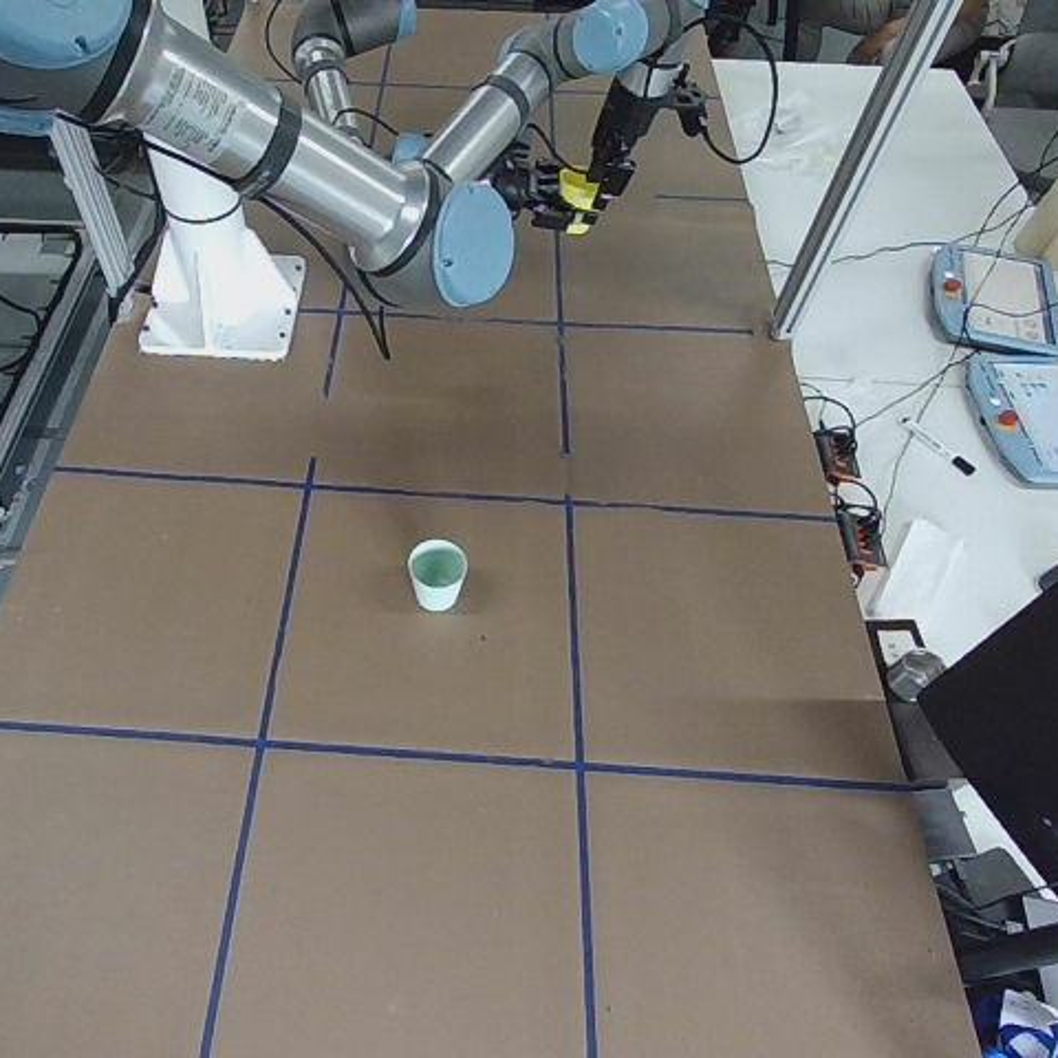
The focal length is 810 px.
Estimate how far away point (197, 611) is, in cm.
112.5
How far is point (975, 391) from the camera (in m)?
1.489
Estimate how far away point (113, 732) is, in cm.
103.0
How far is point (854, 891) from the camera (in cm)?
92.6
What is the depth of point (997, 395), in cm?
146.0
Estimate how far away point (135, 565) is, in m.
1.176
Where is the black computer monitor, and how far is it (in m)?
(1030, 721), 0.832 m
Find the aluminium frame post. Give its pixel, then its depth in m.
(924, 36), 1.014 m
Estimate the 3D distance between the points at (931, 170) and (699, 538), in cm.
139.1
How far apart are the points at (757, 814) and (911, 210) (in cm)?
154.1
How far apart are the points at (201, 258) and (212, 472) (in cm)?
35.6
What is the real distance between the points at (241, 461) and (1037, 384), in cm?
143.7
